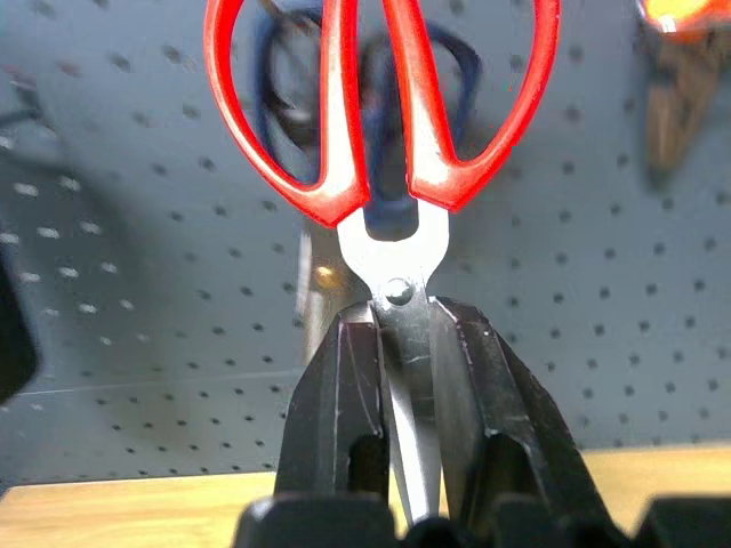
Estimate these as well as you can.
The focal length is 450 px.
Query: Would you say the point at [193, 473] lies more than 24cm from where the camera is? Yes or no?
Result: yes
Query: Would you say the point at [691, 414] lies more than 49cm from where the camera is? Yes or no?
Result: no
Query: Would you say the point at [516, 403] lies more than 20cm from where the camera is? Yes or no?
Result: no
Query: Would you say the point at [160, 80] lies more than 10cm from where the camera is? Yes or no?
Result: yes
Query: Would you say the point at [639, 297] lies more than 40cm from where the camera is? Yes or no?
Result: no
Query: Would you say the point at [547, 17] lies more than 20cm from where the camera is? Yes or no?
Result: no
